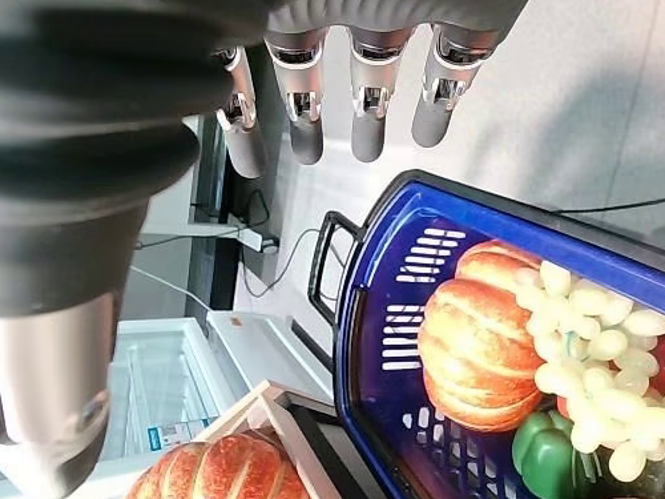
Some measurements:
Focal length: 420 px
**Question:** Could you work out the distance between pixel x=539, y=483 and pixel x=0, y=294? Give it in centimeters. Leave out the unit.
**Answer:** 52.3

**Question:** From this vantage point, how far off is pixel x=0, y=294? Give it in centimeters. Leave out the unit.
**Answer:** 5.1

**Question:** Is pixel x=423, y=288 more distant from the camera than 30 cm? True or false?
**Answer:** True.

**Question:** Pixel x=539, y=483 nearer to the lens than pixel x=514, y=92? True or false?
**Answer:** True.

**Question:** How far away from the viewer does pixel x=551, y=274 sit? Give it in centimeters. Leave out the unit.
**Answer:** 37.5

